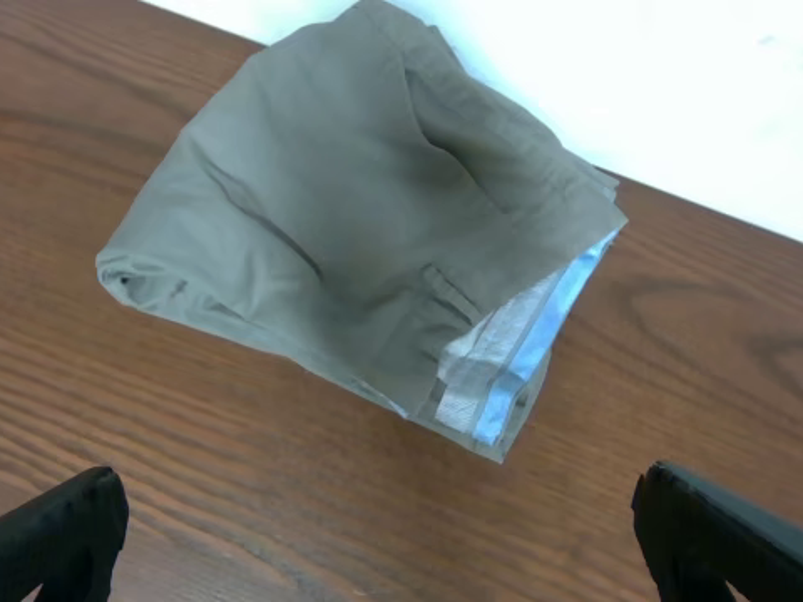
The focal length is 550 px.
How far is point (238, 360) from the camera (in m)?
0.351
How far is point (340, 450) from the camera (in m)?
0.340
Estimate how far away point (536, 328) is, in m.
0.350
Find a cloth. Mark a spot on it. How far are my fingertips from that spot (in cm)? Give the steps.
Where the fingertips would meet: pixel (376, 493), depth ≈ 9.5 cm
Cloth: pixel (368, 226), depth ≈ 35.4 cm
Ahead = object depth - fingertip depth = 35.4 - 9.5 = 25.9 cm
Right of the fingertips ≈ -0.7 cm
Down from the fingertips ≈ -8.2 cm
Straight-line distance = sqrt(ahead^2 + right^2 + down^2) = sqrt(25.9^2 + (-0.7)^2 + (-8.2)^2) = 27.2 cm
